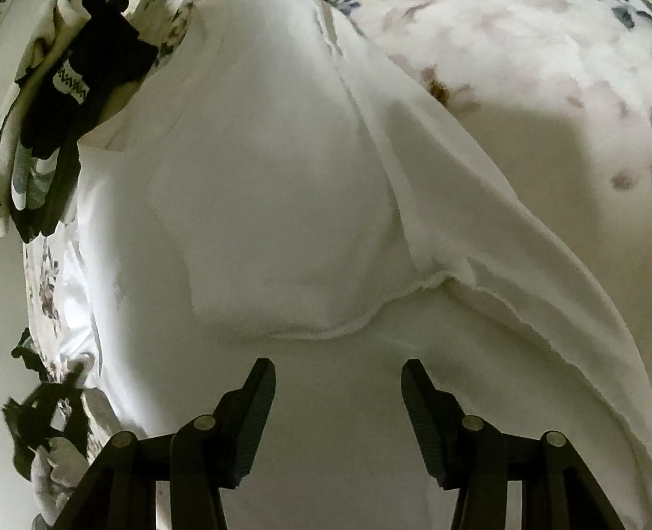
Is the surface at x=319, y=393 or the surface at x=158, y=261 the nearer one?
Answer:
the surface at x=319, y=393
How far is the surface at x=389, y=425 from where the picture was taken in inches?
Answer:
roughly 4.6 inches
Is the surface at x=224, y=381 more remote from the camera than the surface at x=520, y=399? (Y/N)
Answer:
Y
